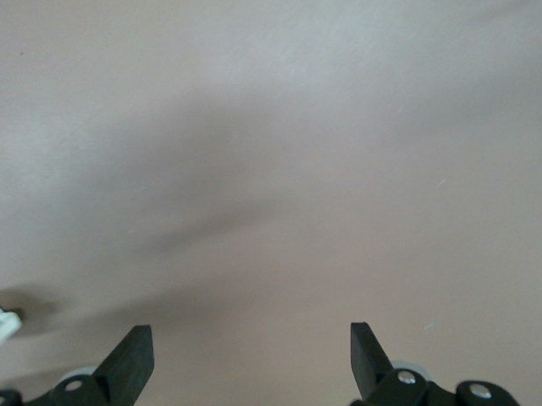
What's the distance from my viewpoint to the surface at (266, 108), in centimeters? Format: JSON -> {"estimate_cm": 38.5}
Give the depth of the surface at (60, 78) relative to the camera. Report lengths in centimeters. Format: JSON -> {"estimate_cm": 37.1}
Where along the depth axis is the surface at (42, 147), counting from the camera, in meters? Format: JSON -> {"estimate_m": 0.395}
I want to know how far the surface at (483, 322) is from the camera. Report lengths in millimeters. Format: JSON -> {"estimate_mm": 496}
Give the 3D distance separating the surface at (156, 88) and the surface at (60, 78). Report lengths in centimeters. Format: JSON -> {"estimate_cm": 10.5}
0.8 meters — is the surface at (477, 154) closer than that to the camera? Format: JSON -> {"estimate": true}
